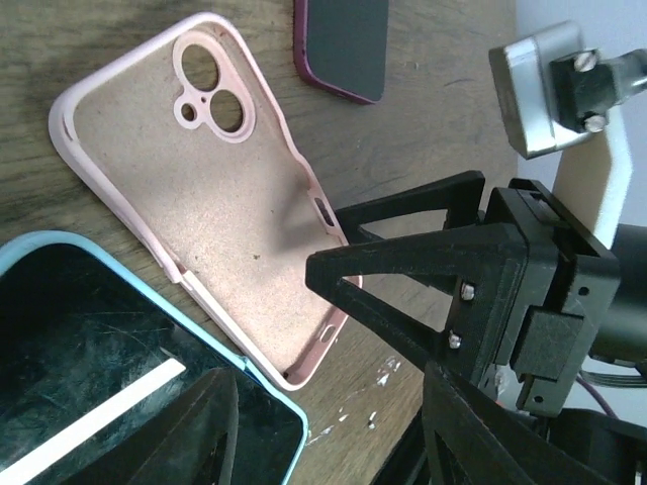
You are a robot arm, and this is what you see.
1. What is the length of the pink phone case at x=227, y=207 at its widest or tallest, whichever is longer in mm? Leave out the unit.
152
2. Give me the range from the camera to the purple-edged phone. Measure in mm. Leave out the unit.
200
3. Work out how far the pink phone case at x=227, y=207 is from the camera's viewpoint. Measure in mm. Leave out the unit.
161
